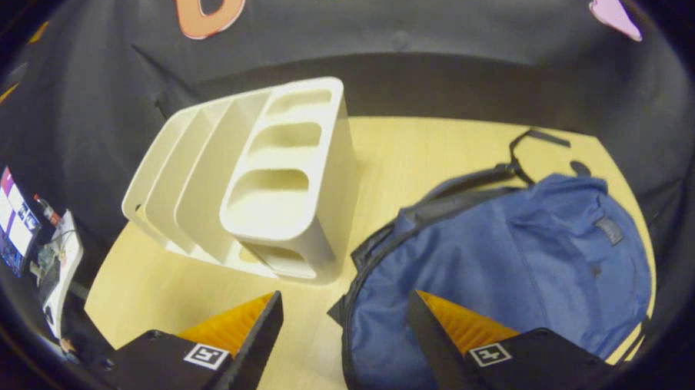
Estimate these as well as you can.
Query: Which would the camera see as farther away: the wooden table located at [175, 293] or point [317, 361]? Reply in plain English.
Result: Given the wooden table located at [175, 293] and point [317, 361], the farther one from the lens is the wooden table located at [175, 293].
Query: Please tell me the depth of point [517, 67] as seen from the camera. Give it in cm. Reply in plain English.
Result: From where the picture was taken, point [517, 67] is about 38 cm away.
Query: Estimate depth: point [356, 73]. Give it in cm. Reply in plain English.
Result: From the lens, point [356, 73] is about 54 cm away.
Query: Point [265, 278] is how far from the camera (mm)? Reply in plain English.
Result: From the lens, point [265, 278] is about 353 mm away.
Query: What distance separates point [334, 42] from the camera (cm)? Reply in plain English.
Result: The z-distance from the camera to point [334, 42] is 49 cm.
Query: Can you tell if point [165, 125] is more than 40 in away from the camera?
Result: no
